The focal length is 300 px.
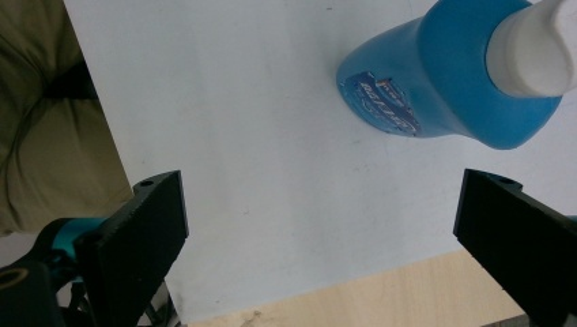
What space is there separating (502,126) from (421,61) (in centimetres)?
4.6

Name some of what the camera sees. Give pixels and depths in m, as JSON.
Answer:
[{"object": "blue bottle", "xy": [436, 82], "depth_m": 0.130}]

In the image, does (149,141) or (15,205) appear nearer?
(149,141)

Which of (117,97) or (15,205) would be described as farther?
(15,205)

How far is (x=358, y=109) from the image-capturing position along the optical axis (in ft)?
0.863

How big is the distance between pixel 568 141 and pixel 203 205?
380 mm

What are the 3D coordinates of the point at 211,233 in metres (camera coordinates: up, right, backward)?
(-0.071, -0.076, -0.295)

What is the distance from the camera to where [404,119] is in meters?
0.196

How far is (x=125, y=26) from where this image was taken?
0.856ft

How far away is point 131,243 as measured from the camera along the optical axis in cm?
6.9

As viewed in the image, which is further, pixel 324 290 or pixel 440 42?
pixel 324 290

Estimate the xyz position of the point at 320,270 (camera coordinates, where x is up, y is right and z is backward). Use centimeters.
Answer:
(-11.2, 3.4, -30.8)

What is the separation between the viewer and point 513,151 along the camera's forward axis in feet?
0.996

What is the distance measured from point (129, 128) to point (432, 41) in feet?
0.845

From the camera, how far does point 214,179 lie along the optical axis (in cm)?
28.7

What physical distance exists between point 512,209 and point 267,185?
0.754ft

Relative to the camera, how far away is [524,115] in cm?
13.0

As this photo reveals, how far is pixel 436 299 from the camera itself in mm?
336
